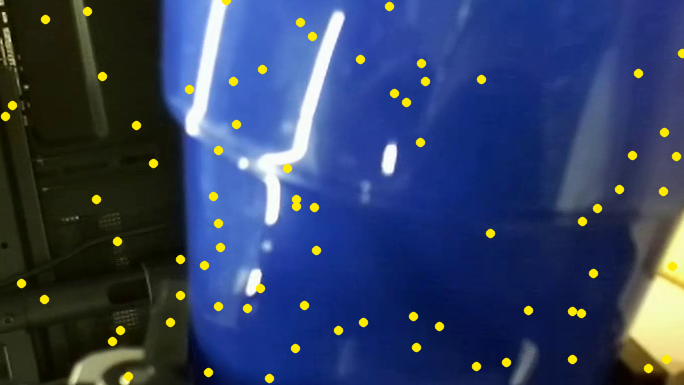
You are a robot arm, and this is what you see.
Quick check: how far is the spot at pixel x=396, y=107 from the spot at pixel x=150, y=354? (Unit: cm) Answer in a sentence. The real-world distance between the spot at pixel x=396, y=107 and the spot at pixel x=150, y=354 is approximately 6.4 centimetres.
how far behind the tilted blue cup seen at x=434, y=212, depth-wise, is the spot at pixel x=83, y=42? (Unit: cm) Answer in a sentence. The distance from the camera to the spot at pixel x=83, y=42 exceeds that to the tilted blue cup seen at x=434, y=212 by 87.6 centimetres.
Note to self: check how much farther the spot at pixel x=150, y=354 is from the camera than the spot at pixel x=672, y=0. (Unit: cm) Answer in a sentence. Relative to the spot at pixel x=672, y=0, the spot at pixel x=150, y=354 is further back by 4.0 centimetres.
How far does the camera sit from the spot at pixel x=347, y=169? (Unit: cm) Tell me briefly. The spot at pixel x=347, y=169 sits 9.1 centimetres from the camera.
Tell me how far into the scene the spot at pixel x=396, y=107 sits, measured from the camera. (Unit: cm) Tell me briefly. The spot at pixel x=396, y=107 sits 8.6 centimetres from the camera.
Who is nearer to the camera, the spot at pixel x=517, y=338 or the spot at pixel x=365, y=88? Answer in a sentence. Looking at the spot at pixel x=517, y=338 and the spot at pixel x=365, y=88, the camera sits closer to the spot at pixel x=365, y=88.
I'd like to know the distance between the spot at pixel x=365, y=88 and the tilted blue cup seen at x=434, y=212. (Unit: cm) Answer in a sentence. Measured in 3D, the distance from the spot at pixel x=365, y=88 to the tilted blue cup seen at x=434, y=212 is 1.8 centimetres.
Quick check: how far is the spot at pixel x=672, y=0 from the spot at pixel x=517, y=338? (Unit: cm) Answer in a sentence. Between the spot at pixel x=672, y=0 and the spot at pixel x=517, y=338, the distance is 4.8 centimetres.
